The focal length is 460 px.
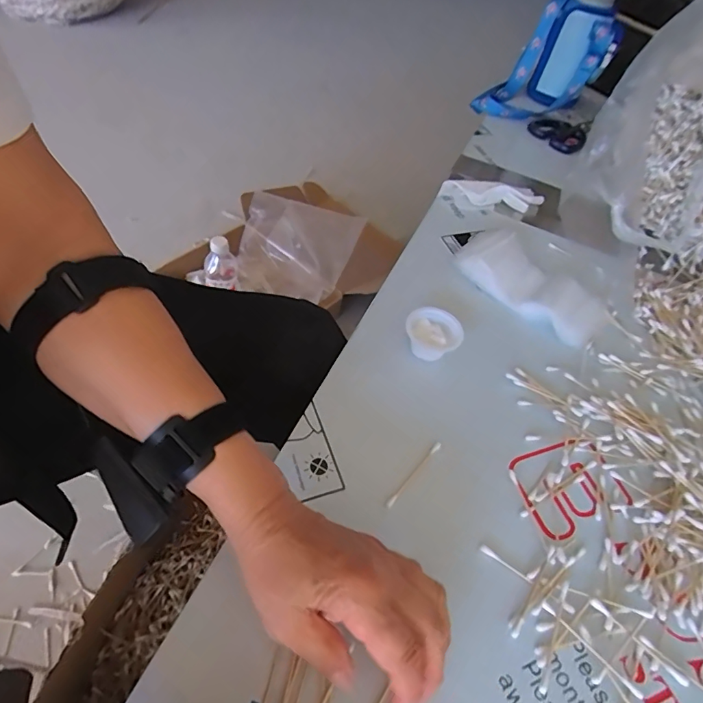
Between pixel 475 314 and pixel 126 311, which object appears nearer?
pixel 126 311

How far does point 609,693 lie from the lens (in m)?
0.296

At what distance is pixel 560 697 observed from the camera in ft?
0.966

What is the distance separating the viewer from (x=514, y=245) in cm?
54.2

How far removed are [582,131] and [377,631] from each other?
0.852 metres

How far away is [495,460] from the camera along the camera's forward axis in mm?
388

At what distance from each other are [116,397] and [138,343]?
33 mm

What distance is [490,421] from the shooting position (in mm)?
415

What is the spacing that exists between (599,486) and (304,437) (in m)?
0.250

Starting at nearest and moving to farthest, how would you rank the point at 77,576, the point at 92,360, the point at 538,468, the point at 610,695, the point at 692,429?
1. the point at 92,360
2. the point at 610,695
3. the point at 538,468
4. the point at 692,429
5. the point at 77,576

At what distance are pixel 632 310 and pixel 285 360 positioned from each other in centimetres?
38.5

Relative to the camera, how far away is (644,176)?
563 millimetres

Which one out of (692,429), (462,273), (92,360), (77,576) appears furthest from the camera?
(77,576)

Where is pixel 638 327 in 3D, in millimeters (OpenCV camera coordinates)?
(314, -27, 503)

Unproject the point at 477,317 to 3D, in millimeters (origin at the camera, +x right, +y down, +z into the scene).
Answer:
(136, -36, 495)

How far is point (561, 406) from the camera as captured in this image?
424 millimetres

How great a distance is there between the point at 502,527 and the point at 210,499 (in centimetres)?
22.2

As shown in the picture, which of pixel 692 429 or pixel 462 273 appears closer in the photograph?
pixel 692 429

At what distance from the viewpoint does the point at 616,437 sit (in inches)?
15.81

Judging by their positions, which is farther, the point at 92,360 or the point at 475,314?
the point at 475,314

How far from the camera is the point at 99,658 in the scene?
0.593m

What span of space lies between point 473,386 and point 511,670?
0.224 metres

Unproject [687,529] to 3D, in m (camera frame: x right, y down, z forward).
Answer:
(0.261, 0.138, 0.358)
